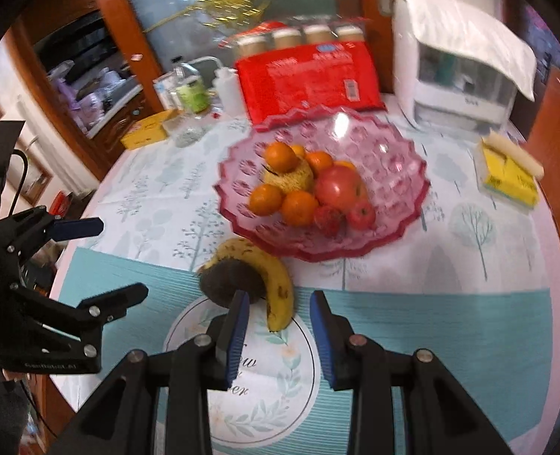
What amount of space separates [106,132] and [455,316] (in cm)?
174.1

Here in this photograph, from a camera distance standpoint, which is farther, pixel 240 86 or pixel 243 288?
pixel 240 86

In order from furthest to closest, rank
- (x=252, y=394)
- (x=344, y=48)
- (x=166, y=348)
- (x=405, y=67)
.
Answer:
(x=344, y=48), (x=405, y=67), (x=166, y=348), (x=252, y=394)

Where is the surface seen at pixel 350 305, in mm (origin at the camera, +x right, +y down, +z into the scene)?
(81, 88, 240)

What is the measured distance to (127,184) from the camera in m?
0.48

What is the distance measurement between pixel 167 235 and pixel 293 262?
22.0cm

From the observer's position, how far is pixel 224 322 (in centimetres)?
8.8

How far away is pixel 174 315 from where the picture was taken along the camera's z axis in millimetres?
273

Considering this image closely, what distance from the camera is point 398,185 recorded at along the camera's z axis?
0.27 metres

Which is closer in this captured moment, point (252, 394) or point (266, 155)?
point (252, 394)

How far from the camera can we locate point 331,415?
17.5cm

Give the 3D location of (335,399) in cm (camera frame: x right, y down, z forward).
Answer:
(5.9, 18.1, 18.5)

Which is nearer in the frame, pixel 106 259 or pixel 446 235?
pixel 446 235

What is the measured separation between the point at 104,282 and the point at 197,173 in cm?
28.5

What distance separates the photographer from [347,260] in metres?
0.27

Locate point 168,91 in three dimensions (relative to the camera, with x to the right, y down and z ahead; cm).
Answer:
(-32.6, -40.4, 52.6)

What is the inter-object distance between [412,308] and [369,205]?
13.0cm

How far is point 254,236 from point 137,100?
5.677 feet

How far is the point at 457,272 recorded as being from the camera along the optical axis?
0.23 meters

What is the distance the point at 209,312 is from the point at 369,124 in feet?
1.18

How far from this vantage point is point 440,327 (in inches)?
7.78

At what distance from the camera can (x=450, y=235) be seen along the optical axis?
253mm

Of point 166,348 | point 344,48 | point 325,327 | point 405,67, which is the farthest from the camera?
point 344,48
